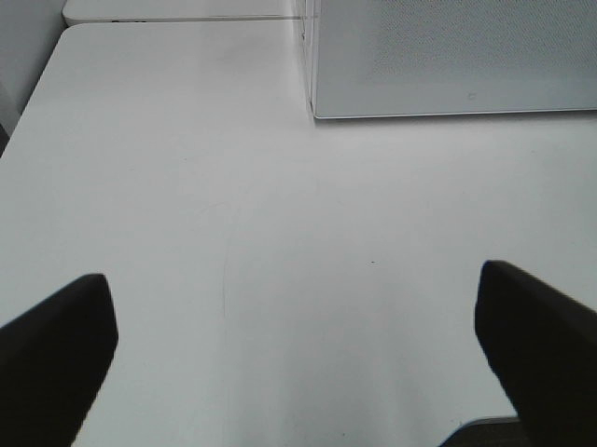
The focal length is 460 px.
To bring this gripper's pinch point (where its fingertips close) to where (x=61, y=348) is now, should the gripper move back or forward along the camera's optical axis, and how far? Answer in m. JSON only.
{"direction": "back", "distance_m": 0.025}

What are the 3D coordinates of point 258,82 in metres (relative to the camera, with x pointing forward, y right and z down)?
(0.593, -0.049, -0.156)

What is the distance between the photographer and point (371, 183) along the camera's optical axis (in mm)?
476

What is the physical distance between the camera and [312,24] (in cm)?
45.8

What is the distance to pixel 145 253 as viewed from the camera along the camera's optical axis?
421mm

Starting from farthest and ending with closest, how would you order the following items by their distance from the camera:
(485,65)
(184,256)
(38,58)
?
(38,58), (485,65), (184,256)

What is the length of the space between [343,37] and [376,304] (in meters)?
0.257

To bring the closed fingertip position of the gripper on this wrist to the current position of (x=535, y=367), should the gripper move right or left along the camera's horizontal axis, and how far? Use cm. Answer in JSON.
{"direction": "right", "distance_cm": 5.1}

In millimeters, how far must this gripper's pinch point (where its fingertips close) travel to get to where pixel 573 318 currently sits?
62

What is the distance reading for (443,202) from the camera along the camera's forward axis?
46.0 centimetres

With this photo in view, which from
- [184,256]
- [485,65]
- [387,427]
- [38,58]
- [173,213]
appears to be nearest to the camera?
[387,427]

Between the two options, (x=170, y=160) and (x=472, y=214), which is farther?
(x=170, y=160)

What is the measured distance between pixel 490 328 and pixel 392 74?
0.415 metres

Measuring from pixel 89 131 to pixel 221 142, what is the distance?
15.4cm

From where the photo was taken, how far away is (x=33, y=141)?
0.520m

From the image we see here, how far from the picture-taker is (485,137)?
0.522 m

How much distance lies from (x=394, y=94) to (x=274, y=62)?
190mm

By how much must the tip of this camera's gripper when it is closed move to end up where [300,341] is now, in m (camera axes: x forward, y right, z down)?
(0.245, 0.003, 0.078)

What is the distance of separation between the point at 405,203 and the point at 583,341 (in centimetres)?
37.8

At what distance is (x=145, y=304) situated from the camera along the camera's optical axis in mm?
387

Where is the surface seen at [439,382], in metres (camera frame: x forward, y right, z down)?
(0.346, 0.107, 0.134)

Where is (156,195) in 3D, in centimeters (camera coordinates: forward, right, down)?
(46.7, -14.2, -0.8)

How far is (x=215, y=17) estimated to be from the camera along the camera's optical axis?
700 millimetres

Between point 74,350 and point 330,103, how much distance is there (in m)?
0.443

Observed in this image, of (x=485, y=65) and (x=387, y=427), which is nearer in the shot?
(x=387, y=427)

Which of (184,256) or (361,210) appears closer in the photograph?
(184,256)

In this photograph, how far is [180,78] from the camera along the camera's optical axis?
59.9cm
